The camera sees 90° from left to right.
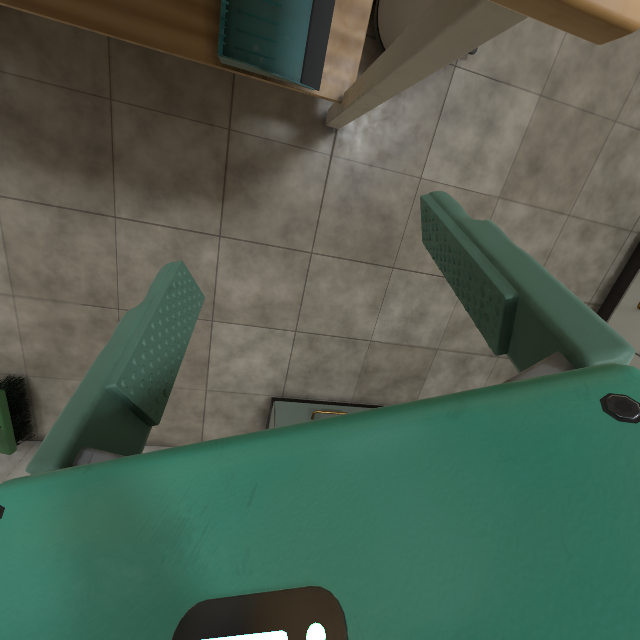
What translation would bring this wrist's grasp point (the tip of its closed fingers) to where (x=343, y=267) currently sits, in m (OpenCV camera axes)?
(0.091, -0.156, 0.996)

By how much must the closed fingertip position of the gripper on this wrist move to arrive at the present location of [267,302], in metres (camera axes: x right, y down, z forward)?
(-0.181, -0.032, 1.009)

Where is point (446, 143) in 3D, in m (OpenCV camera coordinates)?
(0.402, -0.561, 1.016)

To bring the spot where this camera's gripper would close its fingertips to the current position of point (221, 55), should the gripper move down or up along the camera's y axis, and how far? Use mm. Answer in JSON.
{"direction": "up", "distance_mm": 496}

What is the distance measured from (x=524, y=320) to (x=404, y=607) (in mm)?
67

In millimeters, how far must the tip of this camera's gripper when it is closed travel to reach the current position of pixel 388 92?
522

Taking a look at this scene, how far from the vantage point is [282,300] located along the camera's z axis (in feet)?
3.797

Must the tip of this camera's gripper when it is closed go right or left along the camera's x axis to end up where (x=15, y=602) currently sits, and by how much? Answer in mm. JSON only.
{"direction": "left", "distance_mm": 32}

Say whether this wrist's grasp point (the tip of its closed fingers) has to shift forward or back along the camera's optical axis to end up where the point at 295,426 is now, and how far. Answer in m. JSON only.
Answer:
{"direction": "back", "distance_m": 0.092}

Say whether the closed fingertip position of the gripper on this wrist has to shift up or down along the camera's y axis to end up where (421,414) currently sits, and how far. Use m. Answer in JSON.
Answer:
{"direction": "down", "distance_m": 0.044}

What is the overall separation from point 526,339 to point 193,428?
4.782ft

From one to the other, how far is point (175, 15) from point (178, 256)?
1.949ft

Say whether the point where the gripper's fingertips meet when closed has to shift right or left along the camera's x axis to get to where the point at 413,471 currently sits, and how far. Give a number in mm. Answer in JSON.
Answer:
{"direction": "right", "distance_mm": 20}

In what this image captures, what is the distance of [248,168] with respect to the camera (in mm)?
965

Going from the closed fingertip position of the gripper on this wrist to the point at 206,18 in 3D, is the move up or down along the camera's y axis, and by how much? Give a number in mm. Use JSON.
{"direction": "up", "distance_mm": 578}

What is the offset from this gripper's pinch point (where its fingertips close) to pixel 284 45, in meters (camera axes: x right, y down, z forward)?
(-0.068, -0.552, 0.536)

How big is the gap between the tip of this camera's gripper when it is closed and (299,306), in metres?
1.037

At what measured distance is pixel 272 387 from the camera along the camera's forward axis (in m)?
1.310

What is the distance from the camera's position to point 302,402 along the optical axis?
133.8 centimetres

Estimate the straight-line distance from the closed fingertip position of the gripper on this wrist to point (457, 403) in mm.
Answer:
109
